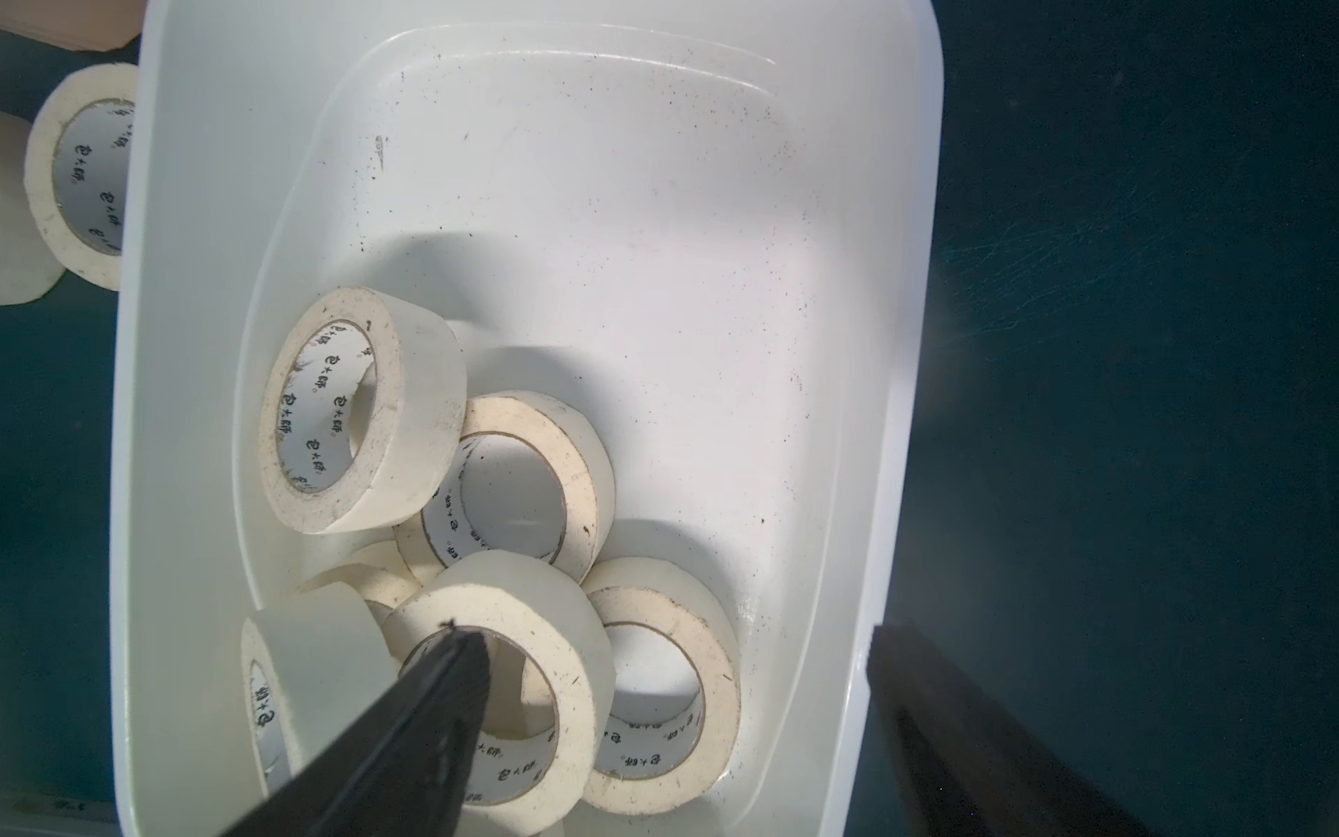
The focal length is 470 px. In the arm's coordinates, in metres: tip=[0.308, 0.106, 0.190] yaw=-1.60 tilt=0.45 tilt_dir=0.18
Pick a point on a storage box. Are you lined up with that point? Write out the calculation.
Storage box: pixel (579, 217)
Spot straight below the gripper: (698, 492)
Error right in the image: about -0.069 m
Error up in the image: about 0.146 m
Image right, in the arm's axes = (cos(yaw), sin(yaw)) = (cos(-1.60), sin(-1.60)) = (-0.029, -1.000)
Image up, in the arm's axes = (-sin(yaw), cos(yaw)) = (1.000, -0.029)
Move = error right * image right + error up * image up = -0.069 * (-0.029, -1.000) + 0.146 * (1.000, -0.029) = (0.148, 0.065) m
New position = tip + move = (0.308, 0.106) + (0.148, 0.065) = (0.456, 0.171) m
Length of the move = sqrt(0.148^2 + 0.065^2) = 0.162 m
Lined up (within 0.02 m)? 0.162 >= 0.02, so no
